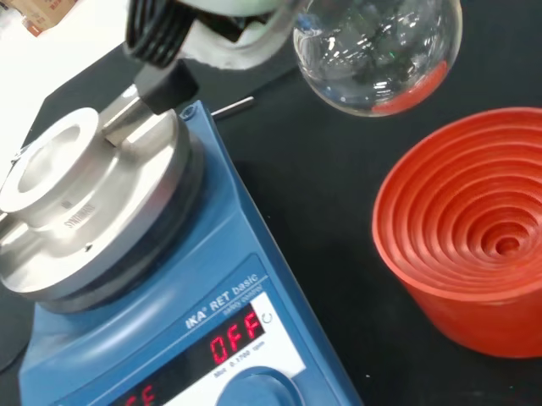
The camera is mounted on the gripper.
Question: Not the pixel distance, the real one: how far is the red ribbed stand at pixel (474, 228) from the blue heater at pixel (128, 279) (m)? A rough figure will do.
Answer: Somewhere around 0.18 meters.

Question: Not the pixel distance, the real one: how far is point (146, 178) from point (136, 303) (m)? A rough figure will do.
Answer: Somewhere around 0.07 meters.

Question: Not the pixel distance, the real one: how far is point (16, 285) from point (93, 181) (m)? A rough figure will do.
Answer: Somewhere around 0.07 meters.

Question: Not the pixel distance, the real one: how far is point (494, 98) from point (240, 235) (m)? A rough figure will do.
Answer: Somewhere around 0.17 meters.

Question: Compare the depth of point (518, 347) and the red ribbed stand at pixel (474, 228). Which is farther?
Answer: The red ribbed stand at pixel (474, 228) is more distant.

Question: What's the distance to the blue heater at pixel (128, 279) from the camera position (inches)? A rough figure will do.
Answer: Looks like 11 inches.

